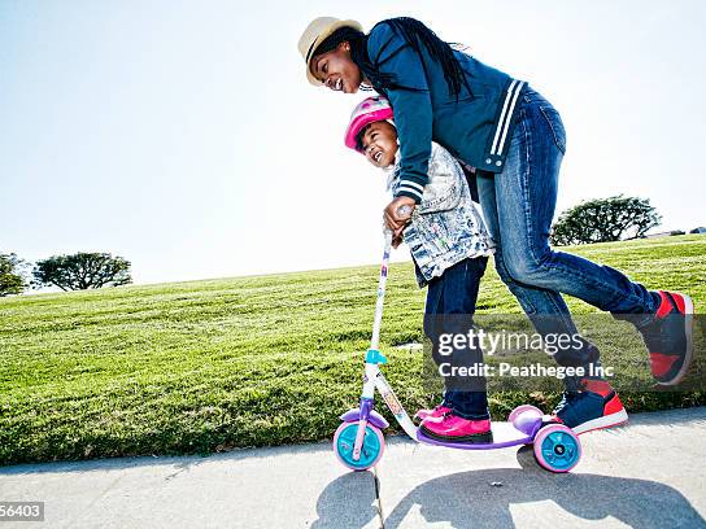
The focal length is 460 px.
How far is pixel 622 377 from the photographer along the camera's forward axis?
3154 mm

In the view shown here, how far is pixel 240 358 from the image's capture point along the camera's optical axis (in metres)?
4.72

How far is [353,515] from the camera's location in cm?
194

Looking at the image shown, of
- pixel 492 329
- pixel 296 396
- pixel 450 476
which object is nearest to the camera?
pixel 450 476

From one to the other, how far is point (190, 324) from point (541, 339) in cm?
659

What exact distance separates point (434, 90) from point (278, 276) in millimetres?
14931

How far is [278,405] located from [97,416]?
1.36 meters

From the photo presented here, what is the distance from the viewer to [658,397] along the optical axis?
284cm

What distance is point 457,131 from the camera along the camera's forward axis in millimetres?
2330

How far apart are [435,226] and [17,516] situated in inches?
98.8

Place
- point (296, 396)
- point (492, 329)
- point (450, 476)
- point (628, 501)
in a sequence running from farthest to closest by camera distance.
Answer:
point (492, 329)
point (296, 396)
point (450, 476)
point (628, 501)

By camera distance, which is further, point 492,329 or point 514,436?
point 492,329

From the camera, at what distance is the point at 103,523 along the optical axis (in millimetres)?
2073

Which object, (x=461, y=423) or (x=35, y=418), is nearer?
(x=461, y=423)

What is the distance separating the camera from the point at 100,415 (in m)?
3.37

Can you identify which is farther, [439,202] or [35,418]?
[35,418]

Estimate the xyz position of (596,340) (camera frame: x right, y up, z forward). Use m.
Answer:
(2.19, -0.68, 4.16)

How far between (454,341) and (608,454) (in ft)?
3.00

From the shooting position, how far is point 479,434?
2348mm

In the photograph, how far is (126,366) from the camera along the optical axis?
5.09 meters

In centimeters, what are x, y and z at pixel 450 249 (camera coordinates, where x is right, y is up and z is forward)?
(51, 8, 238)

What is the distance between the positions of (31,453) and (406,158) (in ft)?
9.71

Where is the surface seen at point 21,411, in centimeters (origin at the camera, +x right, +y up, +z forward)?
(-266, -118, 369)
